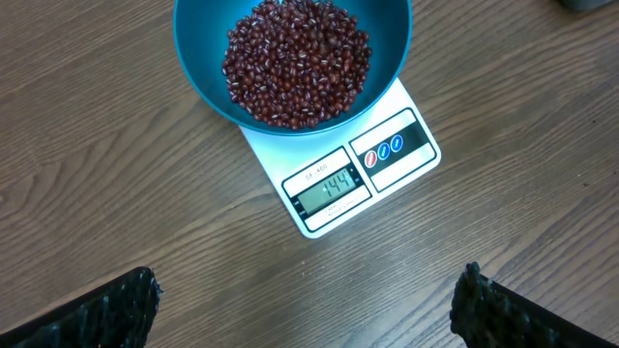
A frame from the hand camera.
The spot at pixel (280, 154) or the bowl seen at (198, 58), farther from camera? the spot at pixel (280, 154)
Give the depth of the scale seen at (388, 159) relative to the camera. Give it in cm. about 29.5 cm
Which lies at a shorter distance from the camera: the spot at pixel (574, 59) or the beans seen at (294, 63)? the beans seen at (294, 63)
